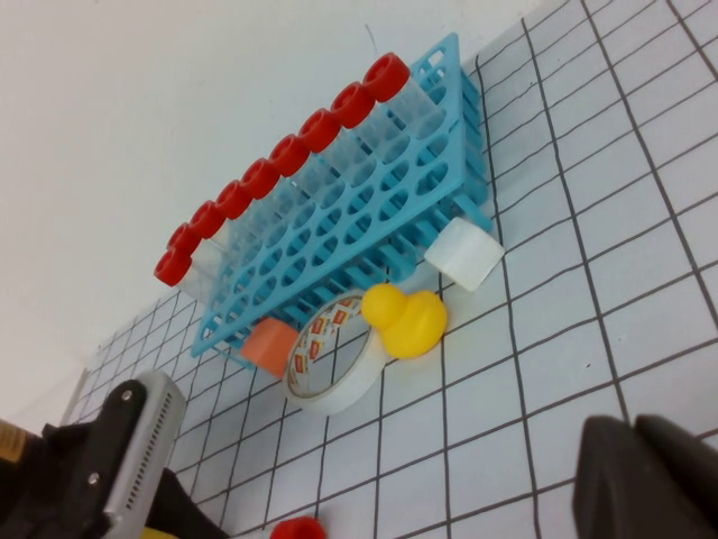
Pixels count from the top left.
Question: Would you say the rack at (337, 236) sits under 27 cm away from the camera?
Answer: Nope.

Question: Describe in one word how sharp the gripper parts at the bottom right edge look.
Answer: Blurry

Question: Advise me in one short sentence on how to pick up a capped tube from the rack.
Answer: Grip it gently by its cap and lift it straight out along its slot.

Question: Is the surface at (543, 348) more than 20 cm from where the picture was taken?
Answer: Yep.

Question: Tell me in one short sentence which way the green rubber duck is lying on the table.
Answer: The duck-like toy on the table is yellow, not green.

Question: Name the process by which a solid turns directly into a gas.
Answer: Sublimation

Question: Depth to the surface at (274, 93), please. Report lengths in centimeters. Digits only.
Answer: 60.0

